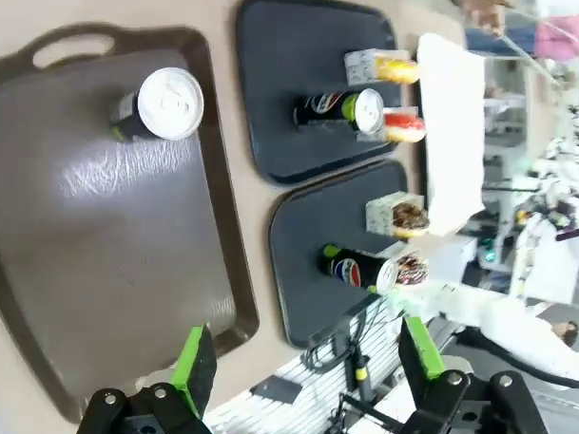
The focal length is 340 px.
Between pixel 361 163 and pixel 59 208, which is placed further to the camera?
pixel 361 163

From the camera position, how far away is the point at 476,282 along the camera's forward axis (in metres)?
2.378

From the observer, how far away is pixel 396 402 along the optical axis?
1055 mm

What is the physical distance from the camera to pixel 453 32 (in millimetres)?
734

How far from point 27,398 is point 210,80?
421 millimetres

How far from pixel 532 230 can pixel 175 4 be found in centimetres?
273.2

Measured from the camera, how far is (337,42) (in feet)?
1.562

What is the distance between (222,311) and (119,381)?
164mm

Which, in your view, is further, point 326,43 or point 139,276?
point 326,43

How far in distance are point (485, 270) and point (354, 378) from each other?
76.34 inches

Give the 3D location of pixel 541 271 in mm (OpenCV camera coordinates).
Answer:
(1761, 371, 1939)

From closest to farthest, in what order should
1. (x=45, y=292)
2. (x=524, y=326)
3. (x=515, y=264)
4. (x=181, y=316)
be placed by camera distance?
(x=45, y=292) → (x=181, y=316) → (x=524, y=326) → (x=515, y=264)

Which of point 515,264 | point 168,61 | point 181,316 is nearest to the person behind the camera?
point 168,61

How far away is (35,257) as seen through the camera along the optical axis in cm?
27.4

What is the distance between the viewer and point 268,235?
462 mm

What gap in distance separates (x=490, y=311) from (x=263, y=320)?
2.185 ft

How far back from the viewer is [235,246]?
16.33 inches

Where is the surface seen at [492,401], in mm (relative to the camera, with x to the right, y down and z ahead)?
(57, 51, 75)

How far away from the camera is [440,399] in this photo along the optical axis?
0.077 meters

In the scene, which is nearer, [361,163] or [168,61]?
[168,61]

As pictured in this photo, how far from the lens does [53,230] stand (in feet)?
0.931

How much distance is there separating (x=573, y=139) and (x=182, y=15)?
328.0 cm

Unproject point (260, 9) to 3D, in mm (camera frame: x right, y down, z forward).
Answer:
(-37, -265, 386)
